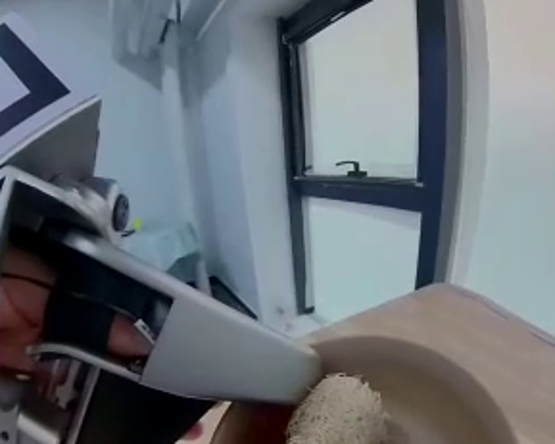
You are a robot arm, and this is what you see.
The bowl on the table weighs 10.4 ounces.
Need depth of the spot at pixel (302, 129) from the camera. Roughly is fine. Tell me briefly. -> 152 centimeters from the camera.
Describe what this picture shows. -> A gripper reaches toward a pale, fibrous scrubber at a round tan bowl on a light wooden table, with a dark-framed window behind.
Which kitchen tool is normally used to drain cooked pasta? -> A colander
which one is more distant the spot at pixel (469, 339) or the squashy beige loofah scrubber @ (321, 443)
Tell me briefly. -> The farther one is the spot at pixel (469, 339).
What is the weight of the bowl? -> 10.4 ounces
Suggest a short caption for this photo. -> Gripper with a scrubber at a bowl
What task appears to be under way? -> Moving a scrubber into or out of a bowl
